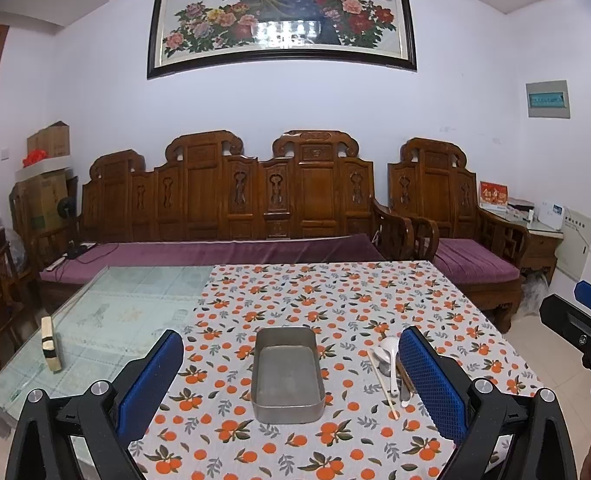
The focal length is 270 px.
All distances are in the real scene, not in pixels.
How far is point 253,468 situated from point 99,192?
2.005 metres

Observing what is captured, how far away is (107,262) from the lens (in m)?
1.247

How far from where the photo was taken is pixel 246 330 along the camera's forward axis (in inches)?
24.13

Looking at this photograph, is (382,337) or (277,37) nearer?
(382,337)

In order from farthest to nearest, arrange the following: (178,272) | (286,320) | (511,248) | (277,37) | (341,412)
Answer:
(277,37) → (511,248) → (178,272) → (286,320) → (341,412)

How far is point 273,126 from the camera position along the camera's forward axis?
154.1 cm

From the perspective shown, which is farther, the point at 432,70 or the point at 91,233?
the point at 91,233

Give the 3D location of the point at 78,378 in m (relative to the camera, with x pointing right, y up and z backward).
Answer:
(-0.494, -0.306, -0.391)

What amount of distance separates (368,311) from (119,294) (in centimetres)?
80.0

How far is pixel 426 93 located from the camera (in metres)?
1.446

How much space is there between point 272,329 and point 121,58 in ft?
7.003

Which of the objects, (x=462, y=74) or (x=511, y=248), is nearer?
(x=511, y=248)

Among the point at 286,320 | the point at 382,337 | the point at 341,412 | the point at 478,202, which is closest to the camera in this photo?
the point at 341,412

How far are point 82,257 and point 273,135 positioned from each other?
57.23 inches

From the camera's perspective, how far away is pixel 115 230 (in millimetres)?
1582

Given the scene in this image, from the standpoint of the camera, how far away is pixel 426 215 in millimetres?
1596

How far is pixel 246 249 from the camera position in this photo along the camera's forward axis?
55.87 inches

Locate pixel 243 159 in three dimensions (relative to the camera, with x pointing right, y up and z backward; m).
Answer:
(-0.316, 0.496, -1.562)

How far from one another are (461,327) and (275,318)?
50.2cm

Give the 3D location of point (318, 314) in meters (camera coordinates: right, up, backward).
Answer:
(0.061, -0.194, -0.679)

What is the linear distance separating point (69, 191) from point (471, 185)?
3.048 m

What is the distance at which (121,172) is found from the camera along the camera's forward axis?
154.8cm

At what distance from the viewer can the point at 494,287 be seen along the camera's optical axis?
1059mm
